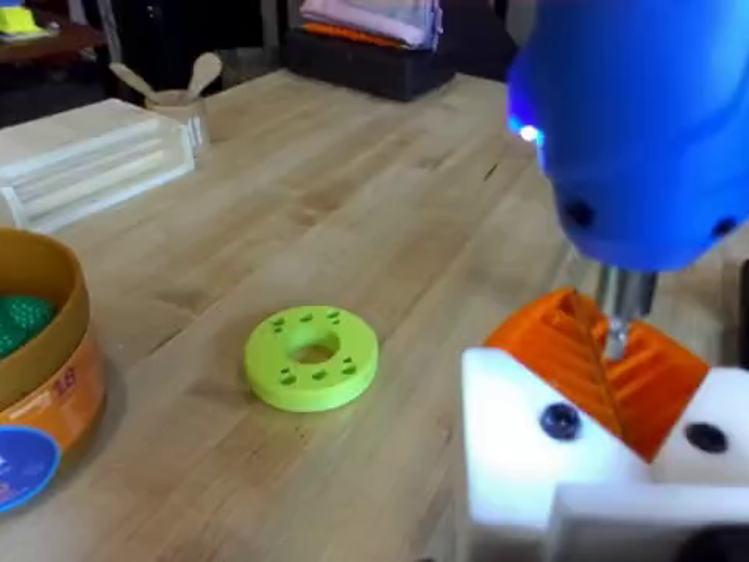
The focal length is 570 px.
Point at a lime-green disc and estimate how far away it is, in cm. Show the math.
Pixel: (309, 353)
Edges: (244, 359), (376, 359)
Size in the image = 376 − 244 = 132 px
Actual size ≈ 8.9 cm
Distance = focal length × actual size / size in the image = 570 × 8.9 / 132 = 38.4 cm
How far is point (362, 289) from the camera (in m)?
0.489
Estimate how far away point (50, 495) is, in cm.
31.5
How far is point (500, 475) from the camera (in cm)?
10.7
